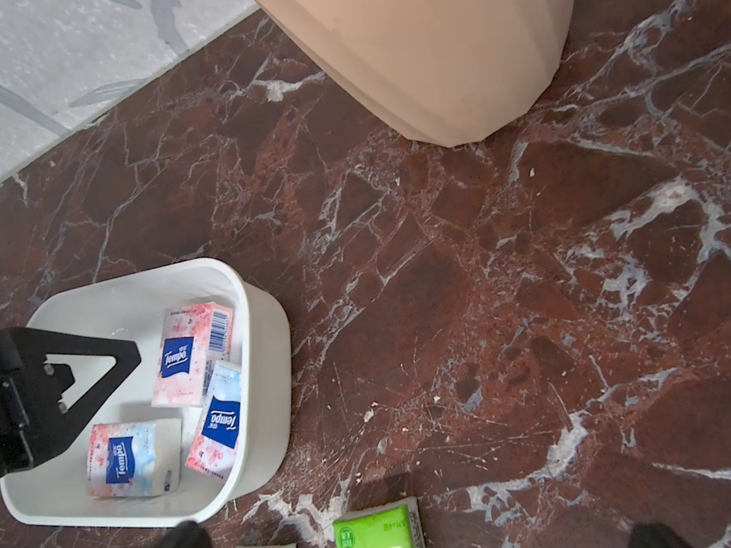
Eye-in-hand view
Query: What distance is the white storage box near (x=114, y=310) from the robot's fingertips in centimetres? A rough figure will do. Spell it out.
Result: thirty-seven centimetres
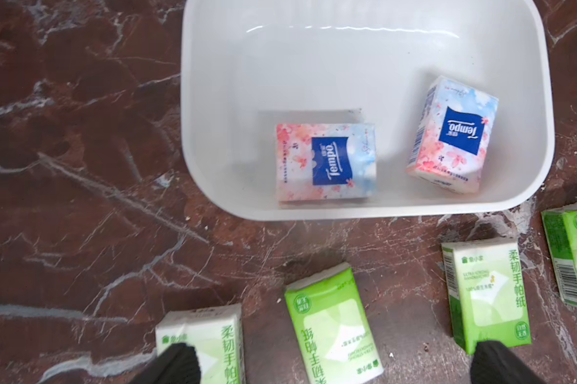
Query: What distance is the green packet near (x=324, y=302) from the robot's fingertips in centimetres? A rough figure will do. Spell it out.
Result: fourteen centimetres
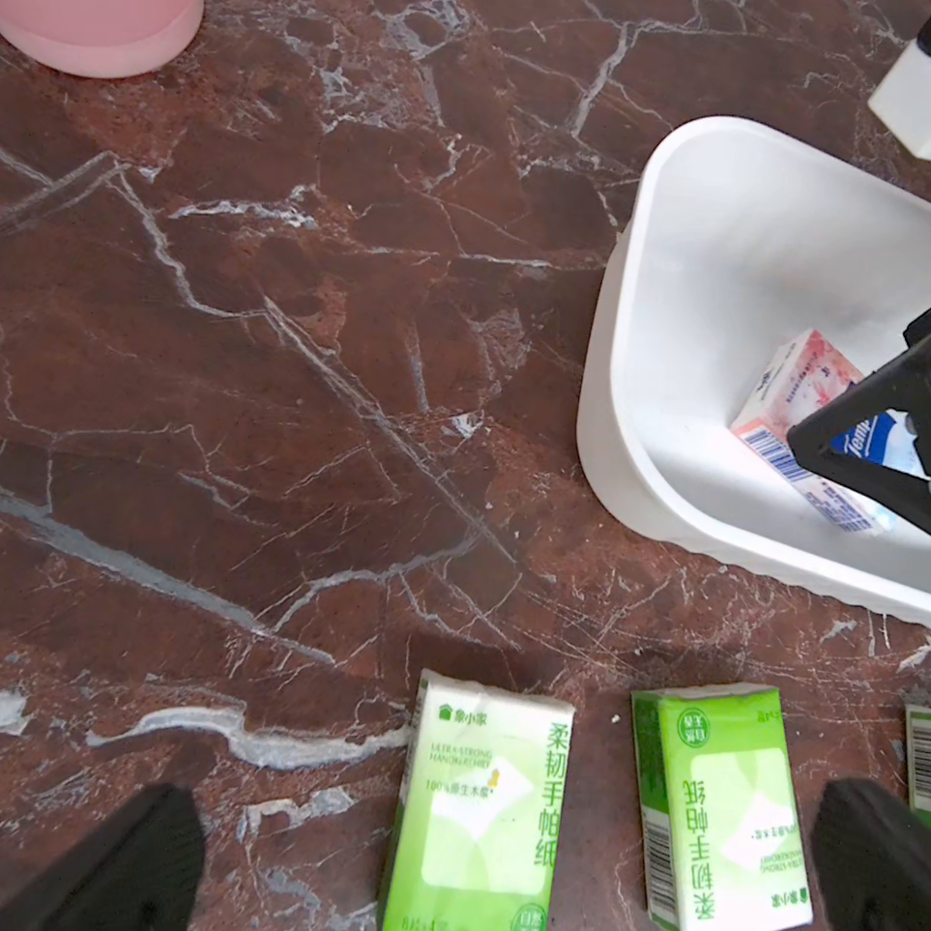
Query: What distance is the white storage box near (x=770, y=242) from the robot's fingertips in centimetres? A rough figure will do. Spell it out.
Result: twenty-eight centimetres
